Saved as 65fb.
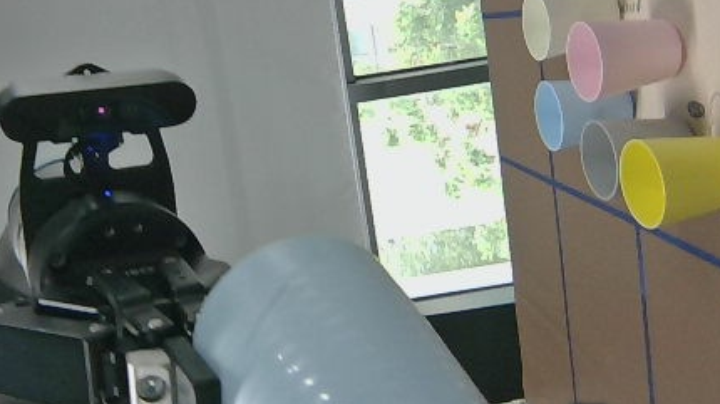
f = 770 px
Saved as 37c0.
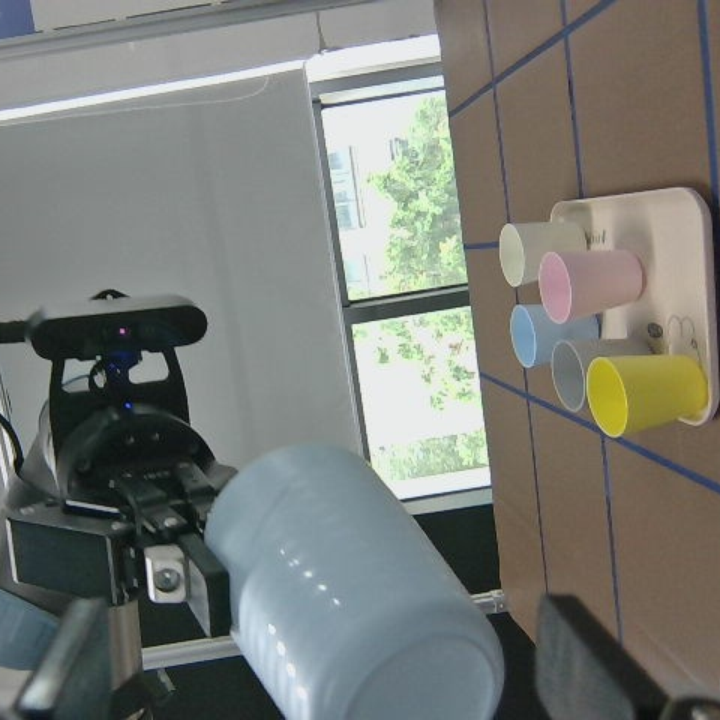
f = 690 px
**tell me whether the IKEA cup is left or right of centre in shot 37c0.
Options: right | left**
right

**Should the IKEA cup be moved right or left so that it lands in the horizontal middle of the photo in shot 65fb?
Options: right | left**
left

